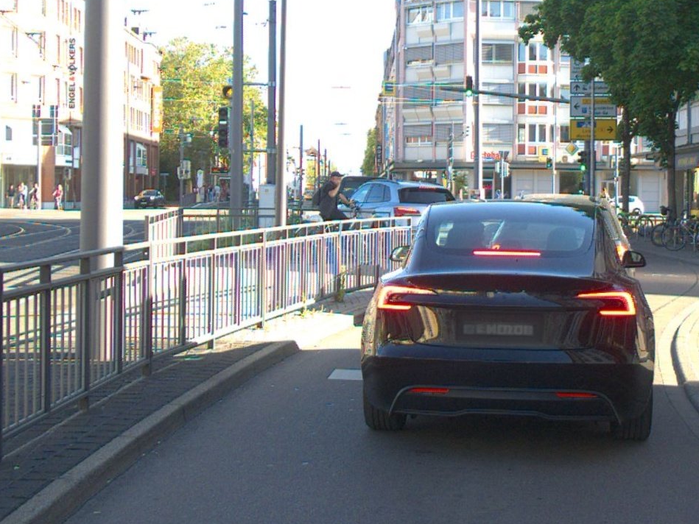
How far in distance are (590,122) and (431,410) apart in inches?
1693

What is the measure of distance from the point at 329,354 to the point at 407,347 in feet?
13.6

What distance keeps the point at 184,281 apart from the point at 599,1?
88.3 ft

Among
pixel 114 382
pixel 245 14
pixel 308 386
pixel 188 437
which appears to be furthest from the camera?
pixel 245 14

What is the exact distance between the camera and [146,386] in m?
8.51

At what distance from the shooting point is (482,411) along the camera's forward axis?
6.81m

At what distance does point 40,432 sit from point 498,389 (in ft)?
8.58

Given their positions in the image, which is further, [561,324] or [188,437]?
[188,437]

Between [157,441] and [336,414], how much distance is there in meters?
1.50

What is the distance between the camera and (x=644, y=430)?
7.38 m

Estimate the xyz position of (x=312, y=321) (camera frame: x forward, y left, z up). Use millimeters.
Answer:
(12554, 384, -586)

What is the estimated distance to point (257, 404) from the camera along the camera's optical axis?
8595 millimetres

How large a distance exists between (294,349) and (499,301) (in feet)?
14.6

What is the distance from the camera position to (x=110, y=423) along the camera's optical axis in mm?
7184

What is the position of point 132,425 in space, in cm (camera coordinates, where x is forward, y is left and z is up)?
(724, 128, -92)

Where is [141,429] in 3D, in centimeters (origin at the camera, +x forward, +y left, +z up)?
(715, 122, -93)

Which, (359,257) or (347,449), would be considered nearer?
(347,449)

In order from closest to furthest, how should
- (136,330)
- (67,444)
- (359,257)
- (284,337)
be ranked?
(67,444), (136,330), (284,337), (359,257)

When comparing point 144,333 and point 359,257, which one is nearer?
point 144,333

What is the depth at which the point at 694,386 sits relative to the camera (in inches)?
366

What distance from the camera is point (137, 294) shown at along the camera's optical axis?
8.58 m

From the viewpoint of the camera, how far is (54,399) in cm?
700

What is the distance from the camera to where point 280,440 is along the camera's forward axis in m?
7.37
